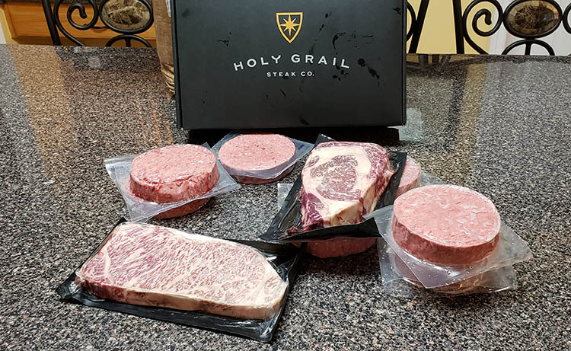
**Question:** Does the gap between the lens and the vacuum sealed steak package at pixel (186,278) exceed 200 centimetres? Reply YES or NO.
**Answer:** NO

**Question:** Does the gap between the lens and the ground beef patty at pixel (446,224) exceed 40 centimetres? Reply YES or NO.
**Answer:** YES

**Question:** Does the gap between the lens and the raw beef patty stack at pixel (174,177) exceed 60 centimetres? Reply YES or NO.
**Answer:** YES

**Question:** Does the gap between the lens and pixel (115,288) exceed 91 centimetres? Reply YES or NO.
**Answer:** NO

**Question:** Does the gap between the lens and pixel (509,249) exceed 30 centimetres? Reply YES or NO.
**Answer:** YES

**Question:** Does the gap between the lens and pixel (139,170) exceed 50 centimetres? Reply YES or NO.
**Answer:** YES

